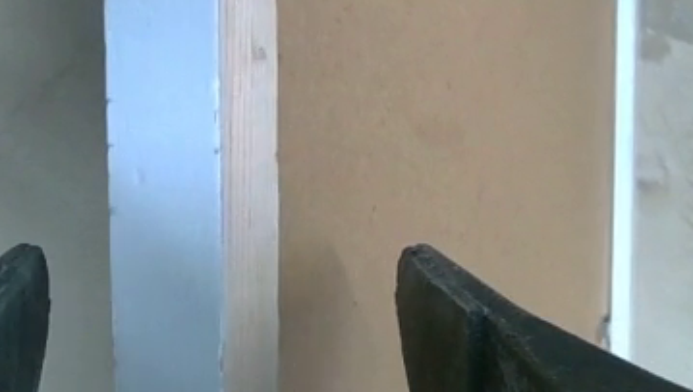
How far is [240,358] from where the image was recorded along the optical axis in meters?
0.119

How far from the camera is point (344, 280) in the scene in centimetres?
16.7

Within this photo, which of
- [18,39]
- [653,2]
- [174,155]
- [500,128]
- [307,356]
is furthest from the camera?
[653,2]

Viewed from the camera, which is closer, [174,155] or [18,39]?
[174,155]

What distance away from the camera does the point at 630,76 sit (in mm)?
433

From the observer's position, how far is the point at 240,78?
11.7 cm

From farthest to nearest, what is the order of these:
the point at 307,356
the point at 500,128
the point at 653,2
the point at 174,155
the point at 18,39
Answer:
the point at 653,2
the point at 18,39
the point at 500,128
the point at 307,356
the point at 174,155

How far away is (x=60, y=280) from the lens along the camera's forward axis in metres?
0.327

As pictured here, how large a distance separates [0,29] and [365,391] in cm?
22.3

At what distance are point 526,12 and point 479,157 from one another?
69mm

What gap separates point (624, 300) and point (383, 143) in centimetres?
28.6

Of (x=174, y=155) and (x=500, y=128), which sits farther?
(x=500, y=128)

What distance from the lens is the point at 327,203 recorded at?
0.527 feet

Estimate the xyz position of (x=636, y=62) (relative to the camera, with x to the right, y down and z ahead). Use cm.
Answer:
(14.2, -6.7, 43.9)

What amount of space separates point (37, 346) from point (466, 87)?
0.464ft

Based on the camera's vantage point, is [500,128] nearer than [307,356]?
No

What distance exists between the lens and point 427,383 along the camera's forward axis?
0.133 m

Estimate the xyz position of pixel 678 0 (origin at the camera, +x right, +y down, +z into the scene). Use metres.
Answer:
(0.167, -0.100, 0.450)

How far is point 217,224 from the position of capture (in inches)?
4.45

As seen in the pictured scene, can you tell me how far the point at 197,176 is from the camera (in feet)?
0.371

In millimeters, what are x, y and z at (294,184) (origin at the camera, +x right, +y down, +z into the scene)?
(-10, -2, 149)
